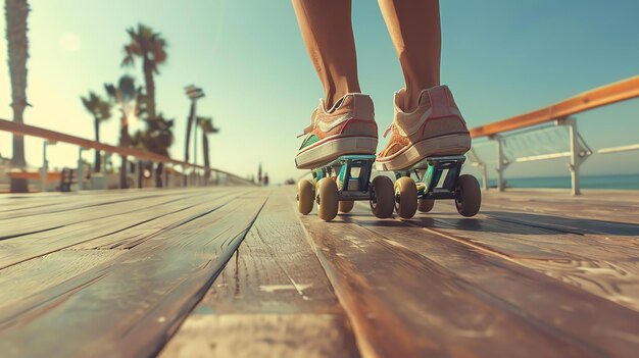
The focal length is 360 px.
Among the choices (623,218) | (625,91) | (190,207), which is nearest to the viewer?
(623,218)

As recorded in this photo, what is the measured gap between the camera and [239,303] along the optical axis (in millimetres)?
425

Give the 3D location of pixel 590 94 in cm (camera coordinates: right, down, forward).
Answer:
(224, -70, 301)

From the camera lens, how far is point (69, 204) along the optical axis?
2635 mm

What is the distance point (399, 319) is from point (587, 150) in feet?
12.7

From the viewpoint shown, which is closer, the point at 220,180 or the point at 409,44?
the point at 409,44

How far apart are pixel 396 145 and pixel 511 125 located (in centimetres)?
311

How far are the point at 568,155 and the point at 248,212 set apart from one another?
335 cm

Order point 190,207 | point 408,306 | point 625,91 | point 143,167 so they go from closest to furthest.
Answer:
point 408,306 → point 190,207 → point 625,91 → point 143,167

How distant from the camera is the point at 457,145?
54.2 inches

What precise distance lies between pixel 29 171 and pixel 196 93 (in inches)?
908

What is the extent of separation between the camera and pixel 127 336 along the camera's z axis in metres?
0.33

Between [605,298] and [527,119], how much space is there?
3.97 m

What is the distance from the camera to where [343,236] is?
0.99 m

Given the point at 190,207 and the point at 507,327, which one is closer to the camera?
the point at 507,327

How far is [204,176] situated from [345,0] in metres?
14.1

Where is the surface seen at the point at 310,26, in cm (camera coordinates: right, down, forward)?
(-4, -66, 156)

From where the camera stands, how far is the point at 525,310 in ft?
1.31

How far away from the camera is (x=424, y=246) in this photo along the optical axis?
81cm

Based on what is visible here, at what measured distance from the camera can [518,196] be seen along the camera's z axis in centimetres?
336

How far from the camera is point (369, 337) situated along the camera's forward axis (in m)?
0.32

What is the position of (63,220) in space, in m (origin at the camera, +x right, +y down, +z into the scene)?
(-1.03, 0.17, 1.47)

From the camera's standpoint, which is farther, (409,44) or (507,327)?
(409,44)
